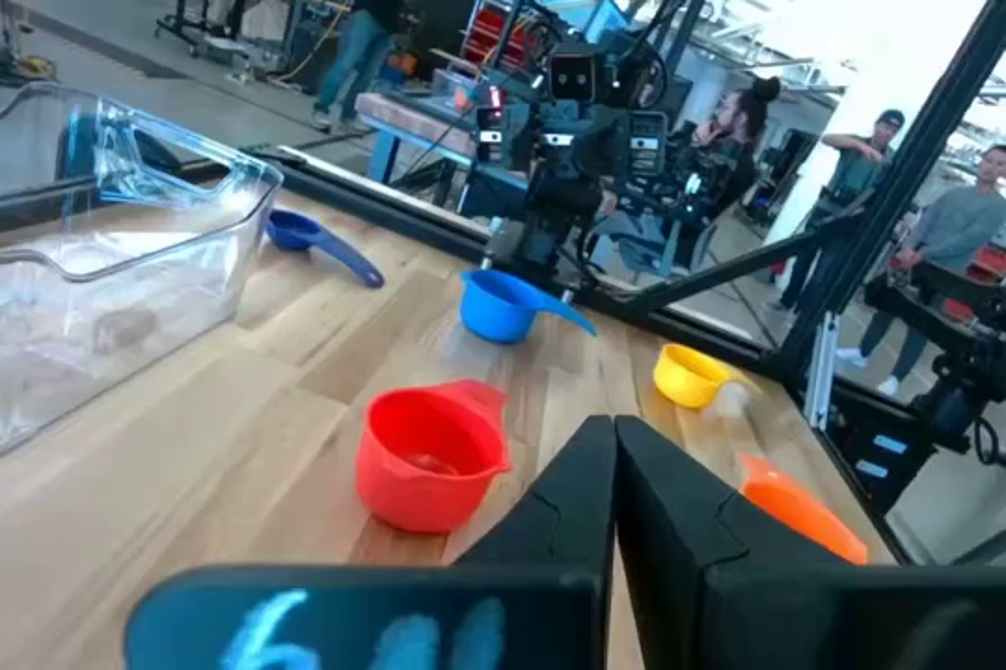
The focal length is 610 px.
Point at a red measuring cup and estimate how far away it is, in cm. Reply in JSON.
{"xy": [433, 456], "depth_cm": 36.3}
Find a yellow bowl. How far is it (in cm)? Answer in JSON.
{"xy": [693, 375], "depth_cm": 59.4}
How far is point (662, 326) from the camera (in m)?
0.788
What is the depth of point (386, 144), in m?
1.848
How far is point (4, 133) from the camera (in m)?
0.413
